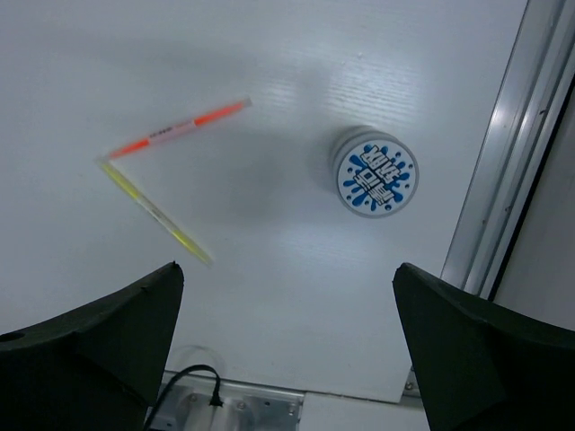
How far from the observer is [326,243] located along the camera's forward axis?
36.0 centimetres

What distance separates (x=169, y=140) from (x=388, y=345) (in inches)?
12.58

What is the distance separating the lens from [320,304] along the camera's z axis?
0.385m

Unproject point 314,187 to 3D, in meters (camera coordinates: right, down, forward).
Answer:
(0.020, -0.031, 0.340)

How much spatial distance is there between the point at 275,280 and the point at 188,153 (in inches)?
6.16

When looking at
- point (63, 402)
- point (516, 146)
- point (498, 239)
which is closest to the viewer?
point (63, 402)

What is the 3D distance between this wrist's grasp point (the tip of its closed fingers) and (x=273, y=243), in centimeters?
21.4

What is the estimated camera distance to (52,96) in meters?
0.322

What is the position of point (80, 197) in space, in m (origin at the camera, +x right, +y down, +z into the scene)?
(-0.216, -0.023, 0.355)

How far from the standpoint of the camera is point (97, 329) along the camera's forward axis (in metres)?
0.083

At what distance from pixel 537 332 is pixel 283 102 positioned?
0.280 m

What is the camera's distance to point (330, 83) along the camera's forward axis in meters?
0.308

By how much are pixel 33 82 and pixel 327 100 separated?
0.268 meters

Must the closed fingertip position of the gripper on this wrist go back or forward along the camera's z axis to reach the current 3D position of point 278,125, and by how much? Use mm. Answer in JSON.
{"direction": "forward", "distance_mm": 173}

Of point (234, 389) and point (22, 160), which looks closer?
point (22, 160)

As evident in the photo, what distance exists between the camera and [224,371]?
0.423 metres

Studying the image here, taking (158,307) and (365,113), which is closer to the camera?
(158,307)

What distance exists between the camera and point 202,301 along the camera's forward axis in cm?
39.0

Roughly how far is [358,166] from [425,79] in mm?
113

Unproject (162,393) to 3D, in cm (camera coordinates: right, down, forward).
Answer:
(-15.5, 20.4, 41.1)

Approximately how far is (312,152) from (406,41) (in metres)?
0.121

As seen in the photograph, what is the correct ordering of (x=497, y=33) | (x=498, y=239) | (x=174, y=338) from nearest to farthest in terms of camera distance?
(x=497, y=33) < (x=498, y=239) < (x=174, y=338)

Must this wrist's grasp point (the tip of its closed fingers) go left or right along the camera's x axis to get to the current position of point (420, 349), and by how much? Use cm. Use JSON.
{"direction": "right", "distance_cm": 4.6}

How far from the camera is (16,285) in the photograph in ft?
1.296

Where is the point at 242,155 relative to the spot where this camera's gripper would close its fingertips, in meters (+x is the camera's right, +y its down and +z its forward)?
(-0.046, -0.082, 0.184)

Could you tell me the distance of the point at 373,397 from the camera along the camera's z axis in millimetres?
426

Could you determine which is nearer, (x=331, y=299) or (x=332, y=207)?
(x=332, y=207)
